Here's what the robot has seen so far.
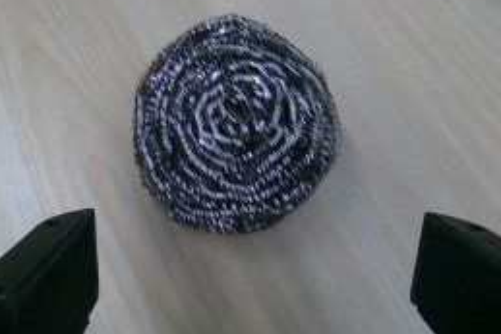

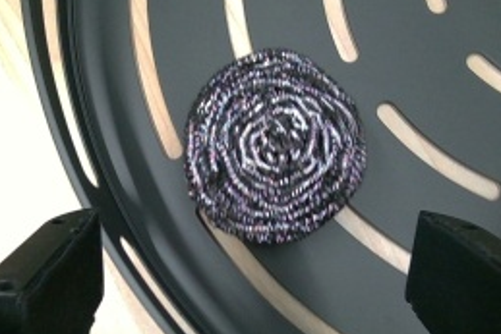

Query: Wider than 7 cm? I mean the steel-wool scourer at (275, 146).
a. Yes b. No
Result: b
